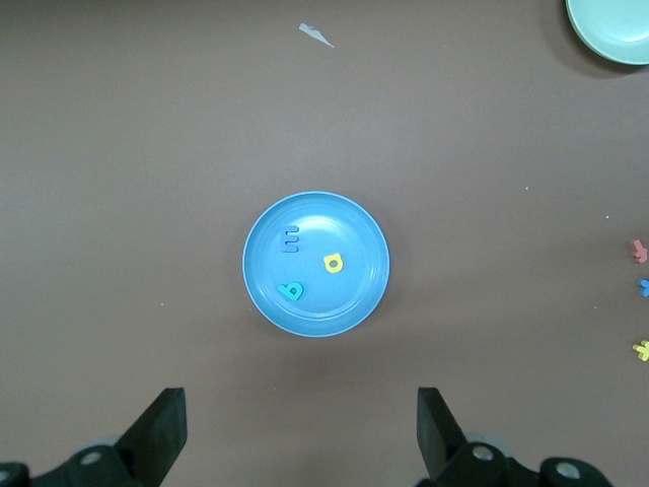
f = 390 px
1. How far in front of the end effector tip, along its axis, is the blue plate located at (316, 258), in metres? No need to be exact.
~0.39 m
